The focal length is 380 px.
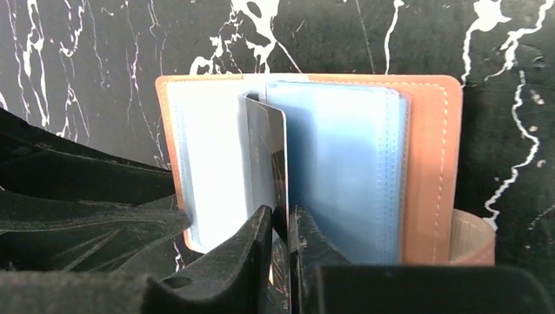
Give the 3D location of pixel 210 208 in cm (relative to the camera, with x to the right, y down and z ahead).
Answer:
(-3.5, 2.8, 20.4)

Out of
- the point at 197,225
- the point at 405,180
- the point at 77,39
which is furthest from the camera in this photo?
the point at 77,39

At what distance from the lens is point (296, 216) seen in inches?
5.04

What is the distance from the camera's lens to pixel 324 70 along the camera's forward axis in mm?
151

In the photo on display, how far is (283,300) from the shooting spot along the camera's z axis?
0.199 meters

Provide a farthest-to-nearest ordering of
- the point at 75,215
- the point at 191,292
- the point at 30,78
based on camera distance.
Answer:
1. the point at 30,78
2. the point at 75,215
3. the point at 191,292

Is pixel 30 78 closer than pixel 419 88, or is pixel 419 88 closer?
pixel 419 88

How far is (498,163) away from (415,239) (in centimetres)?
3.7

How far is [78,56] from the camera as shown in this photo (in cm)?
27.1

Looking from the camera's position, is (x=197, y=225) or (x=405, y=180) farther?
(x=197, y=225)

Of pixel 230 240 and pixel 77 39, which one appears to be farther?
pixel 77 39

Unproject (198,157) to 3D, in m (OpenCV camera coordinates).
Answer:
(-0.041, 0.000, 0.200)

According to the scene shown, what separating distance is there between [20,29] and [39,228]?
0.239 metres

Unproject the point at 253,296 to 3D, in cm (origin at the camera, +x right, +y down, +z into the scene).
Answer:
(-0.6, 3.6, 9.8)

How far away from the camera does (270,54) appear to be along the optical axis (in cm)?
16.6

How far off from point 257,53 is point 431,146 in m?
0.088

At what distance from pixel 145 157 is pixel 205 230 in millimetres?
72

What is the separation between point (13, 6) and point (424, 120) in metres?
0.342

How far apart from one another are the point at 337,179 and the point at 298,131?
0.080ft

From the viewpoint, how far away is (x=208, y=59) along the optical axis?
0.626ft

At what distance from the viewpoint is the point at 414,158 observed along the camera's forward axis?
12.4 cm

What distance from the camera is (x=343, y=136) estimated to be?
0.136 meters

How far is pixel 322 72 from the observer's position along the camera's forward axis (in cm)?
15.2
